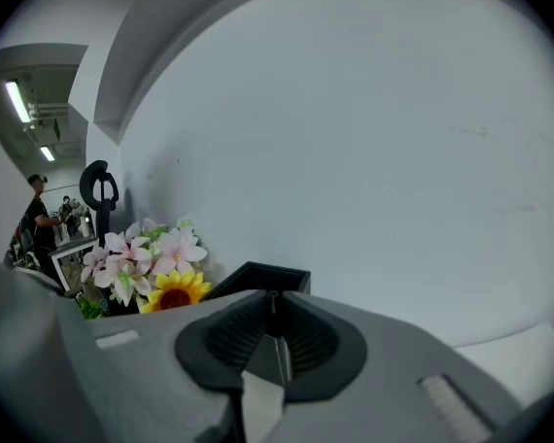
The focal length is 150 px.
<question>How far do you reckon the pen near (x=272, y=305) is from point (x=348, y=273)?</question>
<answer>9.3 centimeters</answer>
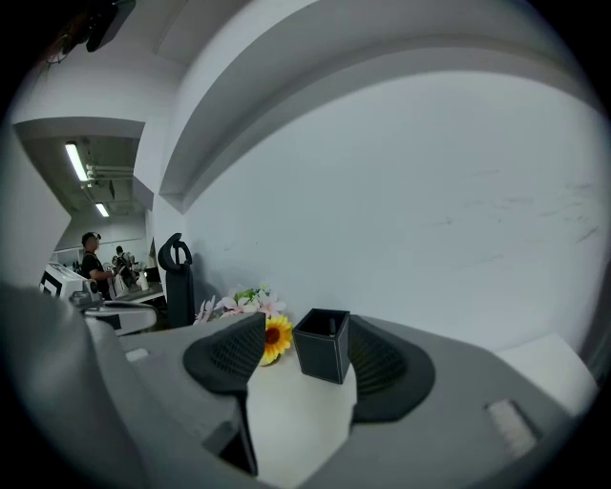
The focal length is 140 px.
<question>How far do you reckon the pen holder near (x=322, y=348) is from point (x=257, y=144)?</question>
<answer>51.3 centimeters</answer>
